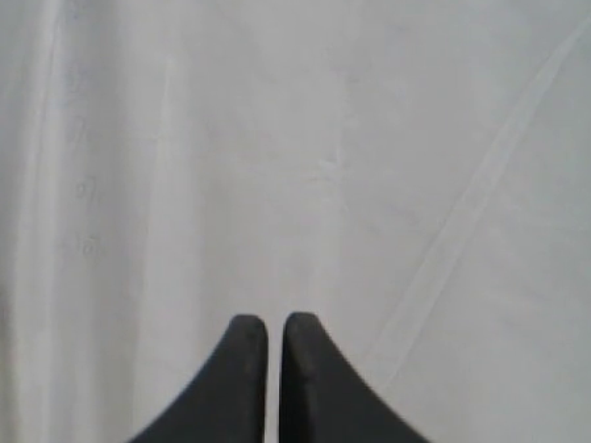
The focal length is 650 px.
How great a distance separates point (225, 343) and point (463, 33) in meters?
0.63

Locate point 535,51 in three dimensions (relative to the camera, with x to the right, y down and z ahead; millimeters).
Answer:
(235, -167, 655)

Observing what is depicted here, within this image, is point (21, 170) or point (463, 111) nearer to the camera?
point (463, 111)

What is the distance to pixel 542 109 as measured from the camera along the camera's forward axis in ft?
2.16

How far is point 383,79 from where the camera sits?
0.69 meters

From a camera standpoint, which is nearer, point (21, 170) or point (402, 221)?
point (402, 221)

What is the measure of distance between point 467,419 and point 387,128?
0.32 metres

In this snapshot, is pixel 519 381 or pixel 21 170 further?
pixel 21 170

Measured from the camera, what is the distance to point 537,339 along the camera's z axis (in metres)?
0.68

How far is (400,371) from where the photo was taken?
2.330 ft

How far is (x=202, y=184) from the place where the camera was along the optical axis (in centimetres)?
74.2

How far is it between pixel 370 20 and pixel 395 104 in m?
0.09

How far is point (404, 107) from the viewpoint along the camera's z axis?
68.7cm

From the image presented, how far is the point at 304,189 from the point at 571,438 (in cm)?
36.7

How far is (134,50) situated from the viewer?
0.74 meters

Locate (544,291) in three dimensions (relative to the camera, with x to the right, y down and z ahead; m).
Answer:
(0.247, 0.069, 0.670)

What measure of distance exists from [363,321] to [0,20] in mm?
567

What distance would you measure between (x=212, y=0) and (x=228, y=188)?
211 mm

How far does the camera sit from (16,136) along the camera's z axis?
0.78 meters

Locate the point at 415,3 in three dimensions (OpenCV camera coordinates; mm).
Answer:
(123, -225, 675)

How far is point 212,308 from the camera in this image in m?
0.75
